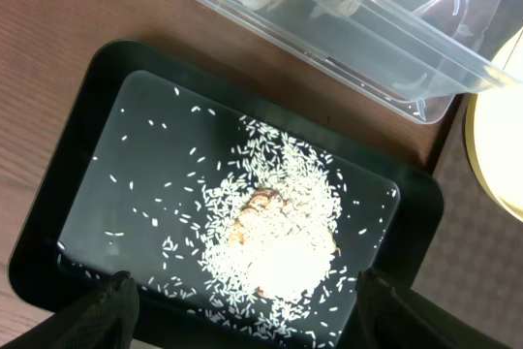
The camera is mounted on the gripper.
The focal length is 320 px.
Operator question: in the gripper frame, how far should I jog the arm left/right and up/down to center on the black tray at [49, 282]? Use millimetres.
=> It's 144 millimetres to the left and 102 millimetres down in the gripper's frame.
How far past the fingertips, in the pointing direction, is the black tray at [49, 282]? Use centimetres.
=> Approximately 10.2 centimetres.
